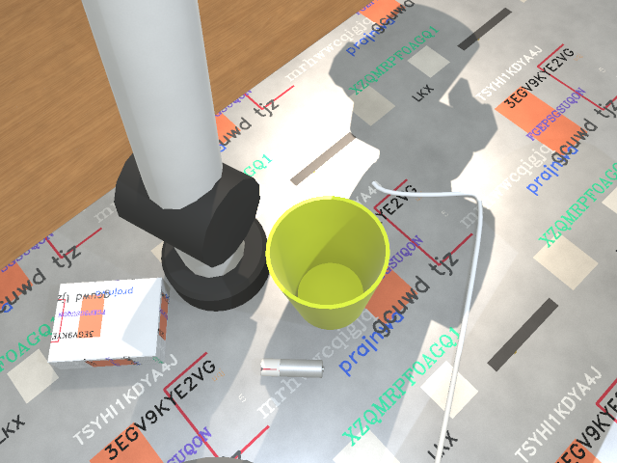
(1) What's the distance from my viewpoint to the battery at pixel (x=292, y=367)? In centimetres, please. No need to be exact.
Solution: 46
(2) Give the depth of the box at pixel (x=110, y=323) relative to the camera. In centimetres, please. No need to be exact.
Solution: 47
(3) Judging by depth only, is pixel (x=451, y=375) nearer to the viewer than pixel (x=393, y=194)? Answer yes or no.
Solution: yes
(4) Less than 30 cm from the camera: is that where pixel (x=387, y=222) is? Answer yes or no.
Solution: no
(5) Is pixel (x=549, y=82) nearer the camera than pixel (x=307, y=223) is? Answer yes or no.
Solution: no
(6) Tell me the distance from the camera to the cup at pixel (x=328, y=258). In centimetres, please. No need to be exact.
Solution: 50
